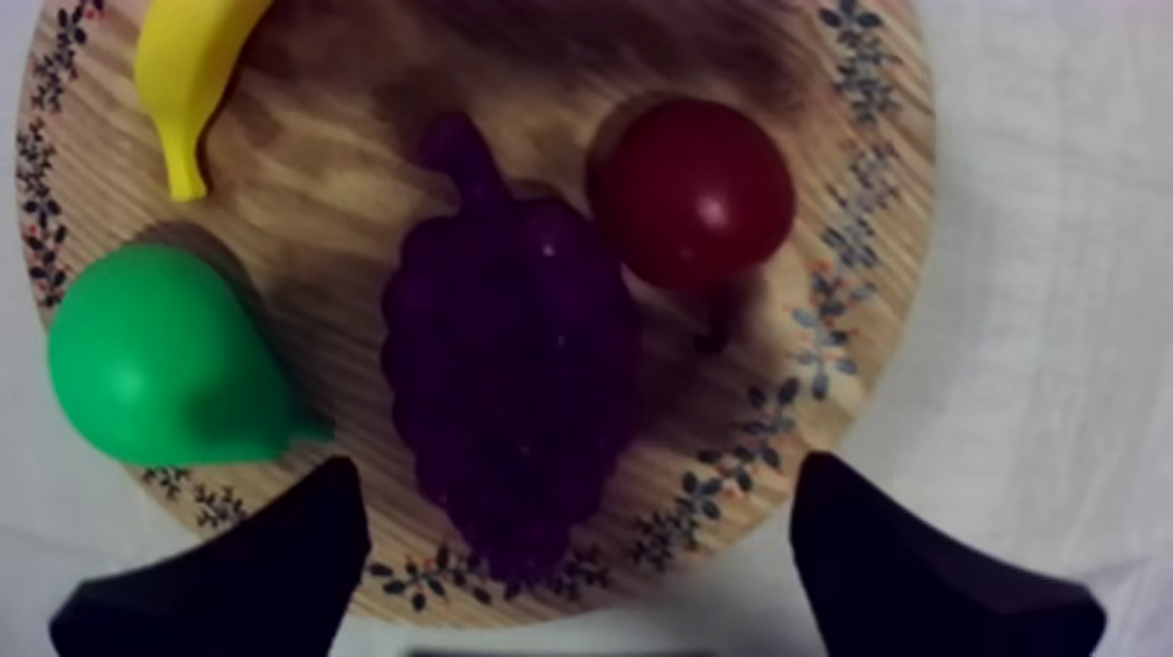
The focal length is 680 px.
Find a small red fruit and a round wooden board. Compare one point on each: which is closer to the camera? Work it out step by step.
Small red fruit: at (693, 191), depth ~ 14.4 cm
Round wooden board: at (875, 229), depth ~ 18.1 cm
Depths: 14.4 < 18.1
Closer: small red fruit
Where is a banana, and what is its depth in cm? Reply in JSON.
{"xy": [191, 72], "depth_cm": 14.9}
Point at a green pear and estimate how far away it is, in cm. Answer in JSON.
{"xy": [159, 357], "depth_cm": 14.5}
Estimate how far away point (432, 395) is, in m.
0.154
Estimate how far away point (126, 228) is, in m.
0.182
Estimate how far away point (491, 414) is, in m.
0.155
